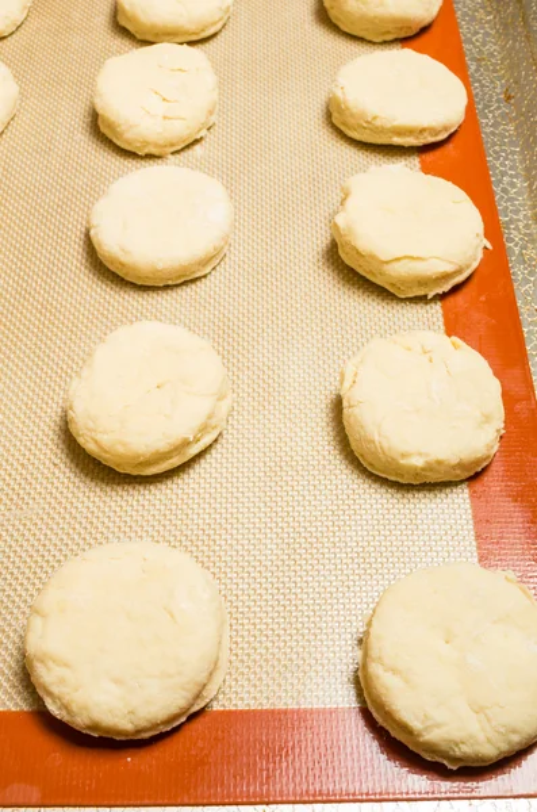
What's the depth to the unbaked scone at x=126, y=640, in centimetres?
~32.7 centimetres
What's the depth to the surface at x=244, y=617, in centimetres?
~34.9 centimetres
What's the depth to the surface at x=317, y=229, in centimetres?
~42.5 centimetres
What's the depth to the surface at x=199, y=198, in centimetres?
~41.4 centimetres
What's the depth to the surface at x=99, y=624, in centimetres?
~33.0 centimetres
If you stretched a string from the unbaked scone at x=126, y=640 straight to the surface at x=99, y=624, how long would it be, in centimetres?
~1.0 centimetres
